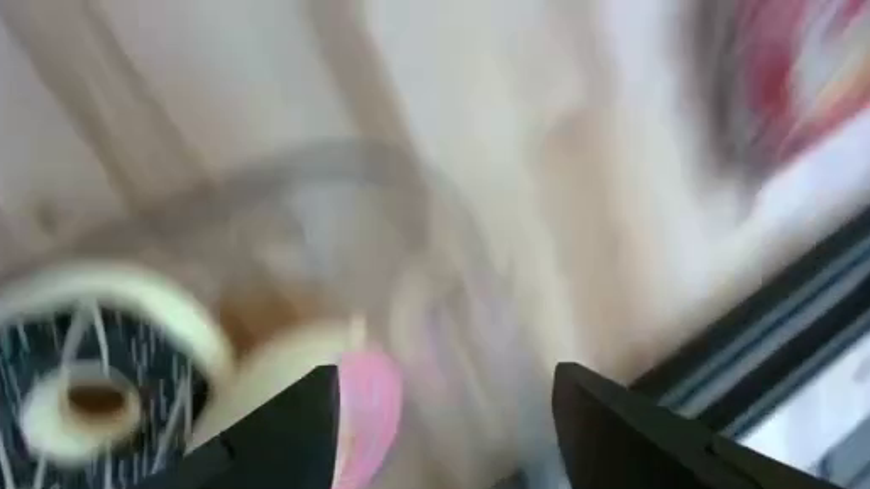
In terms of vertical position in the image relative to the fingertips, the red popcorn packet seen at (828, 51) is further up.
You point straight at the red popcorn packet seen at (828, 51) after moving 19.0 cm right and 7.5 cm up.
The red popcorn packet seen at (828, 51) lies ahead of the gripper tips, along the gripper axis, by 18.8 cm.
